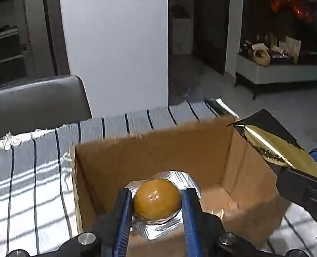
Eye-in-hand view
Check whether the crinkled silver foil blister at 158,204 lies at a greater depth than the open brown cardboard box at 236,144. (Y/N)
N.
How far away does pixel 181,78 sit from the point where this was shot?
Roughly 275.4 centimeters.
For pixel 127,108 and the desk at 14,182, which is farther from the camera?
Pixel 127,108.
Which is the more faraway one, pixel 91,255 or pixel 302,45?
Pixel 302,45.
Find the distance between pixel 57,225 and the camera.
Roughly 34.4 centimeters.
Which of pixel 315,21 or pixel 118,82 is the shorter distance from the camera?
Pixel 118,82.
